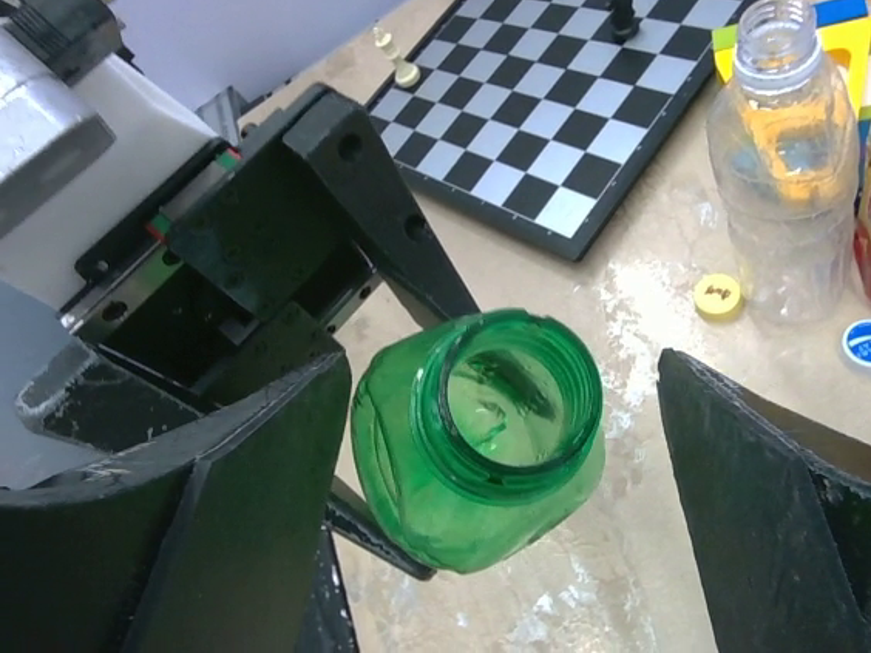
Input: Starting at the camera, which would the arm touch after the longer straight move, the bottle near (780, 121) or the yellow cap near (718, 298)?
Output: the yellow cap
Input: A robot reported the bottle near (780, 121) as the more distant object compared with the yellow cap near (718, 298). Was that report accurate?
Output: no
